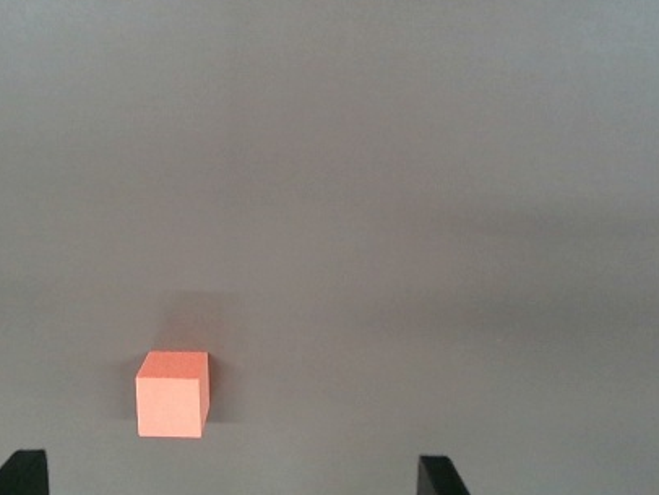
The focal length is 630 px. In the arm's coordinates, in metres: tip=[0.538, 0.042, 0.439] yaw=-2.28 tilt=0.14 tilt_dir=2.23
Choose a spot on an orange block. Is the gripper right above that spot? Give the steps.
Orange block: at (172, 388)
Going straight down, the gripper lands at: (276, 183)
Error right in the picture ≈ -0.098 m
Error up in the picture ≈ -0.183 m
Picture right, in the arm's axes = (cos(yaw), sin(yaw)) = (cos(-2.28), sin(-2.28)) = (-0.651, -0.759)
Picture up, in the arm's axes = (-sin(yaw), cos(yaw)) = (0.759, -0.651)
Move = error right × picture right + error up × picture up = -0.098 × (-0.651, -0.759) + (-0.183) × (0.759, -0.651) = (-0.075, 0.194) m
Target = tip + move = (0.538, 0.042) + (-0.075, 0.194) = (0.463, 0.236) m
Distance to move = √((-0.075)² + 0.194²) = 0.208 m
Lined up (within 0.02 m)? 0.208 ≥ 0.02, so no
